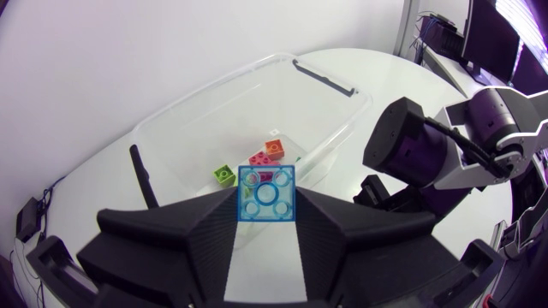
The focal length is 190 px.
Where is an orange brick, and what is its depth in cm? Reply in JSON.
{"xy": [274, 147], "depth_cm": 37.7}
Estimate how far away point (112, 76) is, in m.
0.365
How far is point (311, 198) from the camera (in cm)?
7.7
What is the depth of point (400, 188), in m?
0.311
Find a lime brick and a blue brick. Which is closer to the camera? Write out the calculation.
Lime brick: at (226, 174), depth: about 34.0 cm
Blue brick: at (267, 194), depth: about 10.3 cm
Comparison: 10.3 < 34.0
Closer to the camera: blue brick
